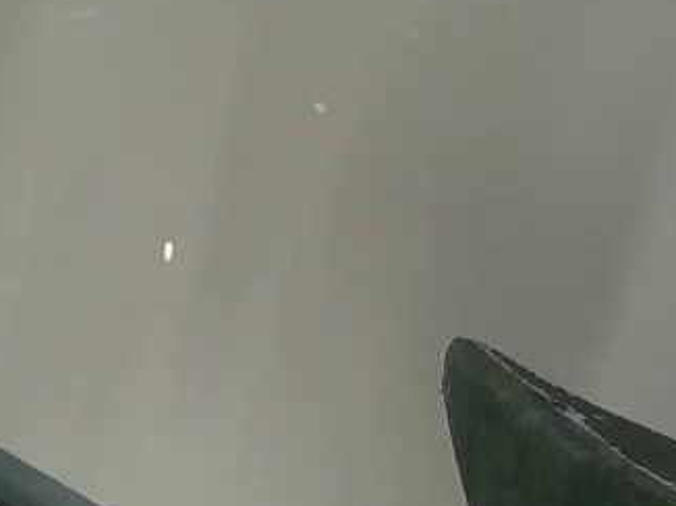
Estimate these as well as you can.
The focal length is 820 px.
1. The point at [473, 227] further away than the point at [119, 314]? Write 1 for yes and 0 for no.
0
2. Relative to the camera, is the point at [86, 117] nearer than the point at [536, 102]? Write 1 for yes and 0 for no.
0
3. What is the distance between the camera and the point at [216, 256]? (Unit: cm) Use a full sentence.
Along the camera's viewing axis, the point at [216, 256] is 33.6cm out.
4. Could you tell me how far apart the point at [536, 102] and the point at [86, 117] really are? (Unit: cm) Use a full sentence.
The estimated distance from the point at [86, 117] to the point at [536, 102] is 19.7cm.
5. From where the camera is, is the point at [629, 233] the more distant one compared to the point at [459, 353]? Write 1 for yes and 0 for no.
1
